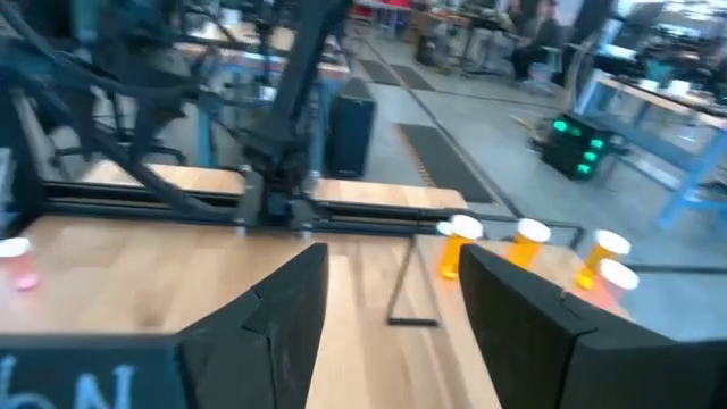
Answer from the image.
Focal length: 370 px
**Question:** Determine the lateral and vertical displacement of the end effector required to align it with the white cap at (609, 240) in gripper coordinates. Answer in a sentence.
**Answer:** The sideways and vertical offset from the gripper's axis to the white cap at (609, 240) is 23.0 cm to the right and 10.3 cm down.

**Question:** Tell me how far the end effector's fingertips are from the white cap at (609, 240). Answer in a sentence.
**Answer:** The distance from the fingertips to the white cap at (609, 240) is 33.5 cm.

